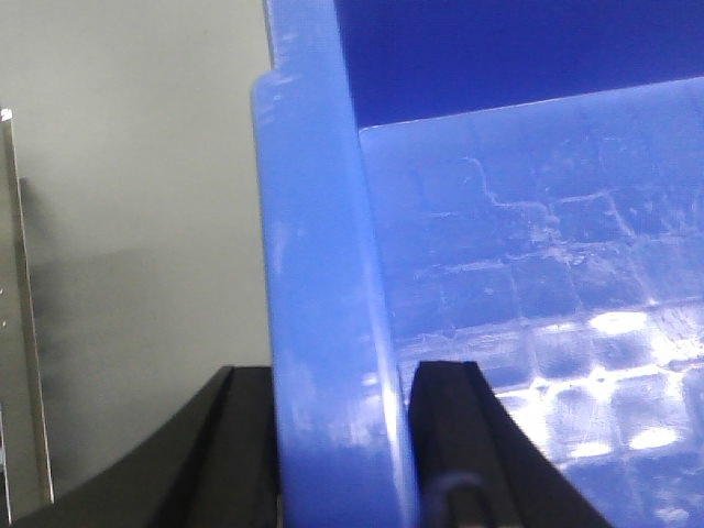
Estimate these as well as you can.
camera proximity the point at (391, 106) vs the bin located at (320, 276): the bin located at (320, 276)
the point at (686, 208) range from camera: 28 centimetres
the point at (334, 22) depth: 12 centimetres
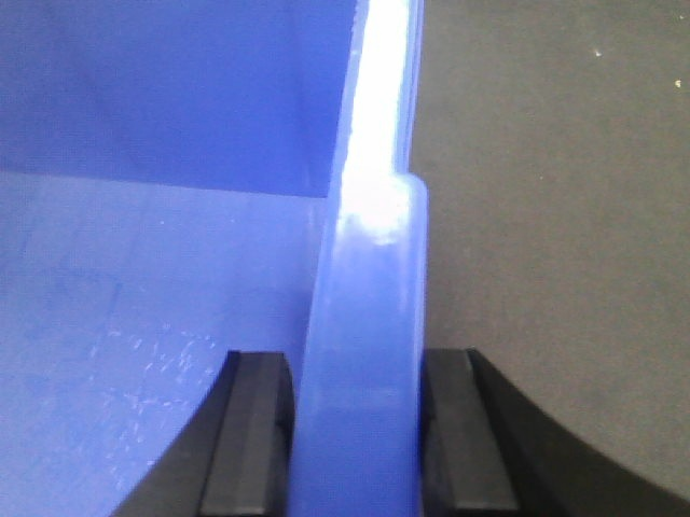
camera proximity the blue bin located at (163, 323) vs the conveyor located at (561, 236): the blue bin
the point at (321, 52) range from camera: 23 centimetres
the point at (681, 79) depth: 67 centimetres
